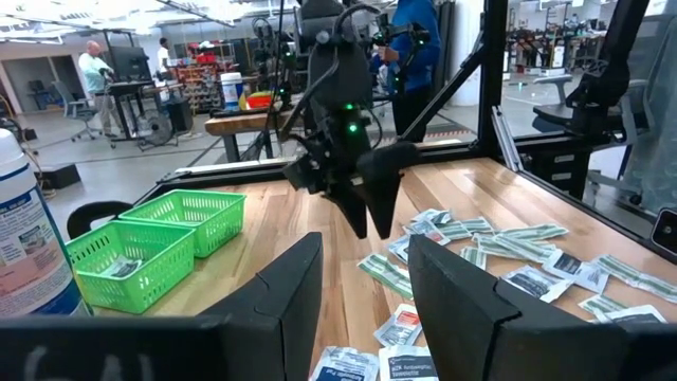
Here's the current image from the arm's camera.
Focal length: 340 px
**Estimate depth: the surface at (639,103). Roughly is fine.**
2.2 m

**Taking 6 m as the threshold, is the surface at (130,166) beyond it from the camera? Reply YES or NO.**
NO

**Could you estimate how far the surface at (70,111) is from the camera? Roughly is fine.**
4.9 m

**Check whether the distance from the camera to the surface at (335,273) is below 0.2 m. Reply YES or NO.**
NO

**The surface at (481,352) nearer to the lens than the surface at (95,222)? Reply YES or NO.**
YES

